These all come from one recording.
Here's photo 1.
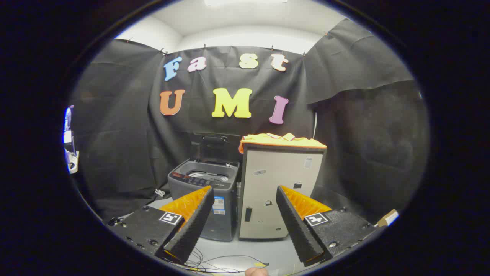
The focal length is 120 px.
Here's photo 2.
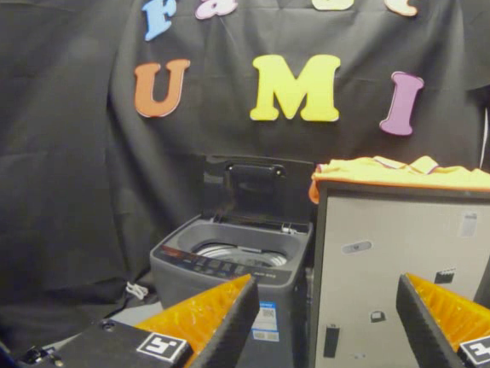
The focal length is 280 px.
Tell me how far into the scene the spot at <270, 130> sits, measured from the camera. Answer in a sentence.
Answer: As far as I can tell, the spot at <270, 130> is 1.089 meters from the camera.
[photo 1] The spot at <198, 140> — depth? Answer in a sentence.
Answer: The z-distance from the camera to the spot at <198, 140> is 0.808 meters.
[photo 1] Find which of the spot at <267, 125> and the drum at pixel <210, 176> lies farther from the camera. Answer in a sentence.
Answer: Of the spot at <267, 125> and the drum at pixel <210, 176>, the one with the larger depth is the spot at <267, 125>.
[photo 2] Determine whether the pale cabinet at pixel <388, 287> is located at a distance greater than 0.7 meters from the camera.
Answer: no
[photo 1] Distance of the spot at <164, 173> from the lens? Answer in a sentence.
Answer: Seen from the camera, the spot at <164, 173> lies at a depth of 1.147 meters.
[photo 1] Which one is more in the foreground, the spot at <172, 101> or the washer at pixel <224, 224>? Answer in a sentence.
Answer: Comparing the spot at <172, 101> with the washer at pixel <224, 224>, the nearer to the camera is the washer at pixel <224, 224>.
